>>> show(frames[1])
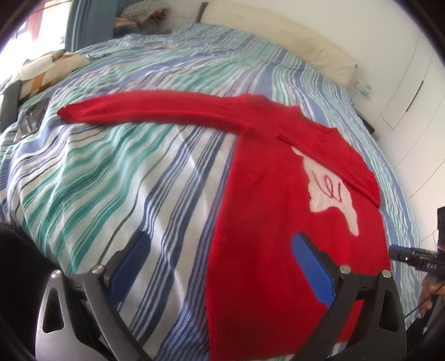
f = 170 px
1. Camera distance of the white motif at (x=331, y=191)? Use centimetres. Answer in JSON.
{"result_cm": 23.5}
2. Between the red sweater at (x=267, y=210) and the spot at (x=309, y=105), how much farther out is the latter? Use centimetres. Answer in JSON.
{"result_cm": 31.3}
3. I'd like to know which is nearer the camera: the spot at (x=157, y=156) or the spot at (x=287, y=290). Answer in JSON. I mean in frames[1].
{"result": "spot at (x=287, y=290)"}
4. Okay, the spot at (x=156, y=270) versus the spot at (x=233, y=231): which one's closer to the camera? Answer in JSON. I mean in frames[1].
{"result": "spot at (x=156, y=270)"}
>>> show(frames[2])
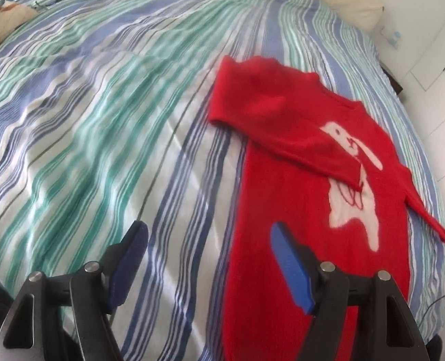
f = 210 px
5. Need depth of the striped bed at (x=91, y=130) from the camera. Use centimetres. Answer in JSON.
{"result_cm": 17.9}
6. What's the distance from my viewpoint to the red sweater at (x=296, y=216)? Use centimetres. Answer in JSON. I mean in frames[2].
{"result_cm": 21.0}
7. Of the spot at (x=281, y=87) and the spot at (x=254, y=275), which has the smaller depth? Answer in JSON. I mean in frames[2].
{"result": "spot at (x=254, y=275)"}
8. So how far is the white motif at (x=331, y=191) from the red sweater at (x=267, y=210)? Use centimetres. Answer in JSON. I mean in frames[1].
{"result_cm": 14.0}
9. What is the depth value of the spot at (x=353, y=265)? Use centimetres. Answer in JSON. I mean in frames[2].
{"result_cm": 20.1}
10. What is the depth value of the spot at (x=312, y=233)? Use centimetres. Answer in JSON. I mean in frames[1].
{"result_cm": 17.5}
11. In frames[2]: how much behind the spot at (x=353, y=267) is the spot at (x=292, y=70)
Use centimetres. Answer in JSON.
{"result_cm": 15.3}
